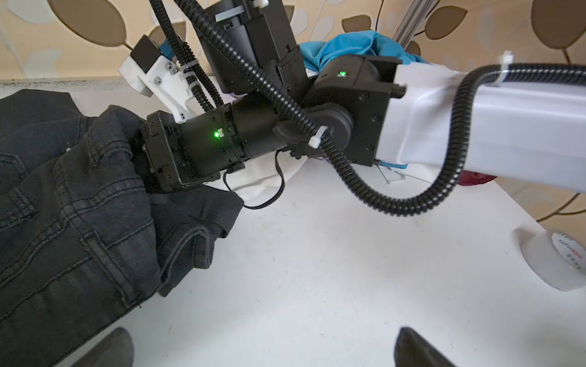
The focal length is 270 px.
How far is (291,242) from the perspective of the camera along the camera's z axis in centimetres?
36.9

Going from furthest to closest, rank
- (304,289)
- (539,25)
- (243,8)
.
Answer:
(539,25)
(304,289)
(243,8)

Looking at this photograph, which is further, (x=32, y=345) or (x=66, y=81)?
(x=66, y=81)

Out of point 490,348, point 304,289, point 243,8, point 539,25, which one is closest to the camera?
point 243,8

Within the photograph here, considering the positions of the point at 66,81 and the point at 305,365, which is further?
the point at 66,81

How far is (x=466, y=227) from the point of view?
0.521 m

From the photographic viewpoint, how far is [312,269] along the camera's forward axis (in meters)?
0.356

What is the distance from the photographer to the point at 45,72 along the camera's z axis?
0.393m

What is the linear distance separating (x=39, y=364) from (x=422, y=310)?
41.3 cm

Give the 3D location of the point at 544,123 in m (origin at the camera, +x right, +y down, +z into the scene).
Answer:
(0.134, -0.030, 0.160)

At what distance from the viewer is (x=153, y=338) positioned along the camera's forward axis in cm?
24.4

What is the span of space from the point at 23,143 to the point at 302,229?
340mm

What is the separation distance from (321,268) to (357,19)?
22.71 inches

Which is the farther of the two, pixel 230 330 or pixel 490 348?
pixel 490 348

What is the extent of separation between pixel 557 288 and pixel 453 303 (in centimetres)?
23.9

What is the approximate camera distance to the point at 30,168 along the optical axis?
247 millimetres

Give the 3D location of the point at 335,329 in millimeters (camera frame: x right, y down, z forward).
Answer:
(49, 162, 318)

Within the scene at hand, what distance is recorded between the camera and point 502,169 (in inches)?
7.23

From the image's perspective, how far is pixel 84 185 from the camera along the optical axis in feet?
0.611

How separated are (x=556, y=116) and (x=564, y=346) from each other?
0.452m

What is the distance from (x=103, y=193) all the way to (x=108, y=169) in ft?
0.061

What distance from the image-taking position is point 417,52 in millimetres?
781

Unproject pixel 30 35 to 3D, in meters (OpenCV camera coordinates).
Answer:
(-0.387, -0.203, 0.354)
